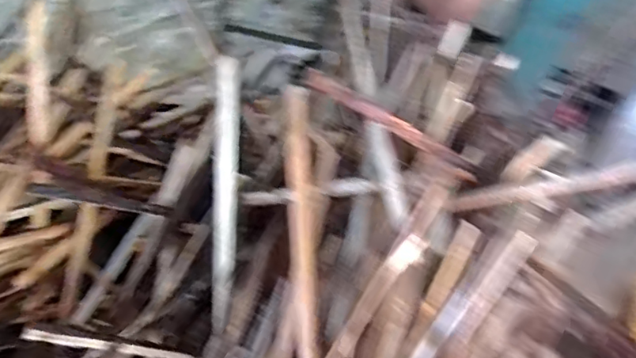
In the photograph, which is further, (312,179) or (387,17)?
(387,17)

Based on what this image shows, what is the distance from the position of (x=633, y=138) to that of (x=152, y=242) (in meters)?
1.26

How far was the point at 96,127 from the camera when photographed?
0.88 metres

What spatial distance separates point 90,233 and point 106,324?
152 millimetres

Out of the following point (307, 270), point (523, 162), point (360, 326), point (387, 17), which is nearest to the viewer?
point (360, 326)

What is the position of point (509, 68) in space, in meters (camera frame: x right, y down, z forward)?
(0.313, -0.180, 0.937)

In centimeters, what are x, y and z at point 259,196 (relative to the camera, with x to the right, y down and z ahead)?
(-7.8, 2.3, 76.8)

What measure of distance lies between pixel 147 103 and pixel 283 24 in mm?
1095

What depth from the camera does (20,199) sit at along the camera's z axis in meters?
0.77

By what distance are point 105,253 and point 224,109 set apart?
1.014ft

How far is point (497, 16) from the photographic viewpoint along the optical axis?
1545mm

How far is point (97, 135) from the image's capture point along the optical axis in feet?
2.87

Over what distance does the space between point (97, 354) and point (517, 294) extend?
0.51 m

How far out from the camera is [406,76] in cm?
83.2

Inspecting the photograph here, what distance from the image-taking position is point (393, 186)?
66.6 cm

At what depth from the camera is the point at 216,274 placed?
671 millimetres

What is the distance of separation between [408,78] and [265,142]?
0.24 meters

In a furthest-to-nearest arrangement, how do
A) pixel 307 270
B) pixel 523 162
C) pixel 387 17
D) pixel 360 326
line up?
pixel 387 17 > pixel 523 162 > pixel 307 270 > pixel 360 326

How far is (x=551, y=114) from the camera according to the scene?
5.586 feet

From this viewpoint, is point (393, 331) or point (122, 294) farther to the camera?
point (122, 294)

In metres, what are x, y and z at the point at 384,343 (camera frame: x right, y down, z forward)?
(0.069, 0.171, 0.600)

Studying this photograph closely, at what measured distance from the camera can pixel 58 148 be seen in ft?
2.80

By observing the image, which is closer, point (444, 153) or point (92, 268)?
point (444, 153)
